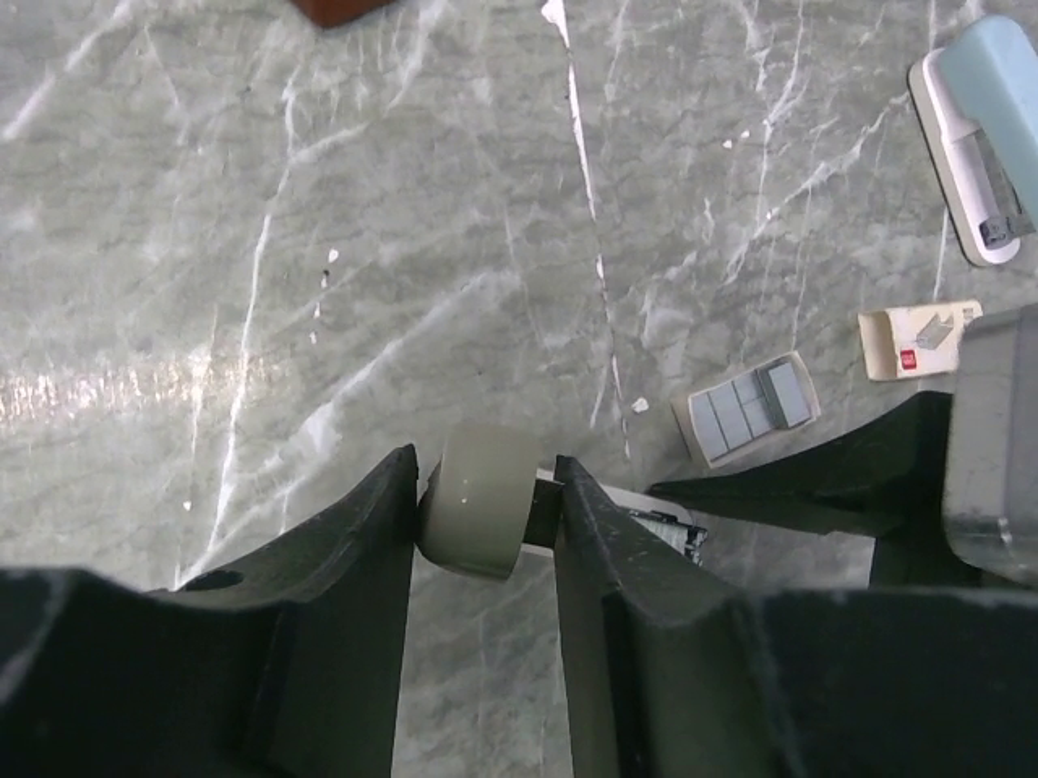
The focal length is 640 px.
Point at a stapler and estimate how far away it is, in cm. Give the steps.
Location: (993, 98)
Endpoints: (961, 34), (1026, 235)
Span in pixels = sqrt((1026 - 961)^2 + (235 - 34)^2) = 211 px
Actual span ≈ 9.7 cm
Distance from the camera = focal length * actual span / span in pixels = 640 * 9.7 / 211 = 29.4 cm
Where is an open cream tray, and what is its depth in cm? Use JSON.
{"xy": [746, 407], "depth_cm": 25.7}
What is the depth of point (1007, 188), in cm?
29.9
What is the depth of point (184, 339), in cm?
20.5
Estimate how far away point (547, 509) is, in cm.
13.8
